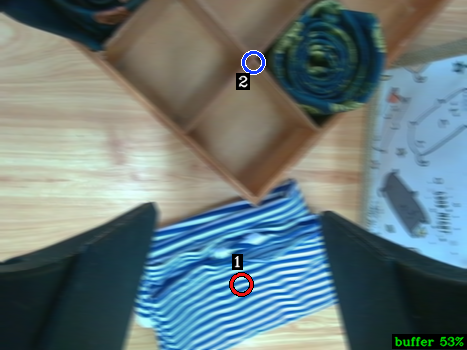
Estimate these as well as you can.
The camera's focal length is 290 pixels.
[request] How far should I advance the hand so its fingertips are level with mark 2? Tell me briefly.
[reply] 13.7 centimeters or so.
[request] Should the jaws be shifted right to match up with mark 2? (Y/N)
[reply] Y
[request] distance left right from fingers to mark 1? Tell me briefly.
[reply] About 0.4 centimeters to the right.
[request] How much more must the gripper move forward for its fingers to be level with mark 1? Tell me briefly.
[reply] 2.6 centimeters from the fingertips.
